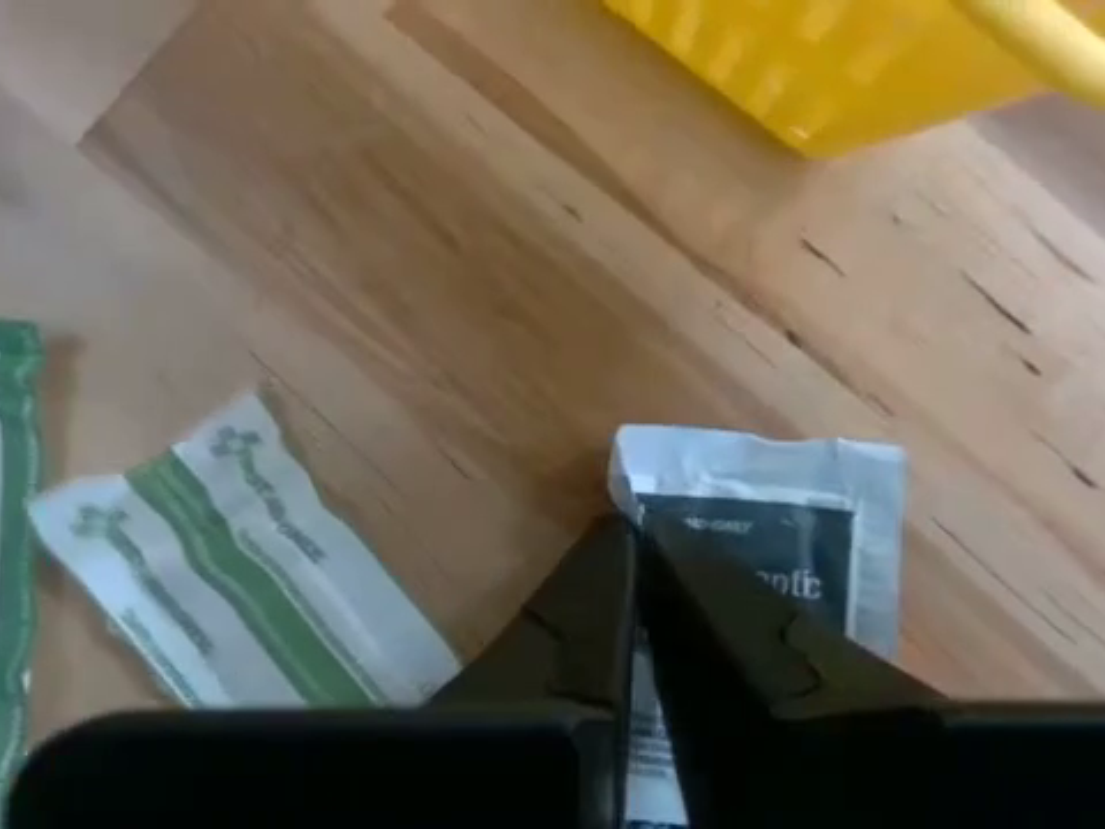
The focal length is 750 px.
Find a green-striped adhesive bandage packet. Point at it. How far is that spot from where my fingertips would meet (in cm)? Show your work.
Where the fingertips would meet: at (645, 543), depth ≈ 10.9 cm
Green-striped adhesive bandage packet: at (231, 576), depth ≈ 8.3 cm
Forward = object depth − fingertip depth = 8.3 − 10.9 = -2.6 cm
Right of the fingertips ≈ -4.9 cm
Down from the fingertips ≈ -0.1 cm
Total distance = √(forward² + right² + down²) = √((-2.6)² + (-4.9)² + (-0.1)²) = 5.5 cm
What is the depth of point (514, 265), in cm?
8.7
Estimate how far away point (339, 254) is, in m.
0.084
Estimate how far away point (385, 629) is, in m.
0.086
